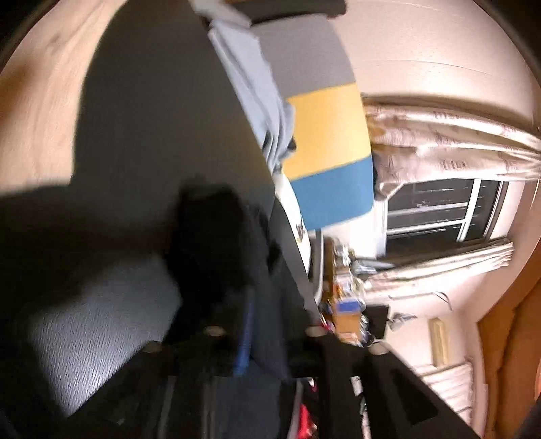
Q1. How much distance separates the camera from pixel <362, 314>? Measure in mm. Just the number.
A1. 2293

Q2. If you stretched a string from pixel <121, 276> straight to pixel <362, 314>, how long would it be? Measure in mm. Just the number.
A2. 2728

Q3. Next: pixel <147, 179> or pixel <91, 248>, which is closer to the camera?
A3. pixel <91, 248>

Q4. what depth is pixel <207, 383> at
Measure in mm. Just the number.
A4. 50

Q5. What is the direct line distance between pixel <91, 248> and pixel <147, 179>? Measure in mm. Just the number.
A5. 77

Q6. I need the actual distance from pixel <343, 329> to pixel <338, 256>, not the on-screen one. Measure in mm. Just the number.
A6. 1147

Q7. What depth would a depth sensor at the camera report for pixel <343, 329>? Measure in mm. Just the number.
A7. 2122

Q8. which is nearer, pixel <121, 276> or pixel <338, 256>
A8. pixel <121, 276>

